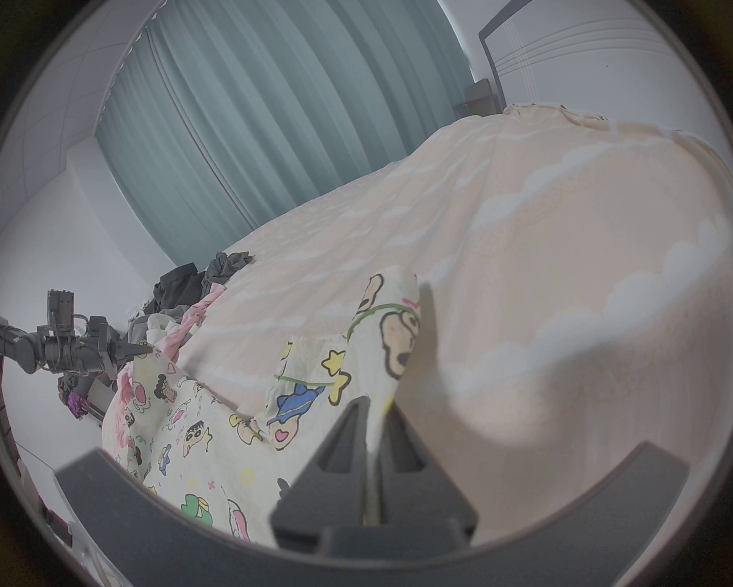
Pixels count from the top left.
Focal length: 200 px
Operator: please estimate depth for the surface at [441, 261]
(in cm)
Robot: It's roughly 11.6 cm from the lens.
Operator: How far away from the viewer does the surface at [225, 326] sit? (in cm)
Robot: 31.1 cm, roughly.
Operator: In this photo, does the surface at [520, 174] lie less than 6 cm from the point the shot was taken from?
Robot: no
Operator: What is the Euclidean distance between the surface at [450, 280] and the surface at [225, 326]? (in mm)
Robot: approx 375 mm
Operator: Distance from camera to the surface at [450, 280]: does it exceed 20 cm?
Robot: no
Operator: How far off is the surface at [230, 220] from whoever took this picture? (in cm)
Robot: Close to 138.1 cm.
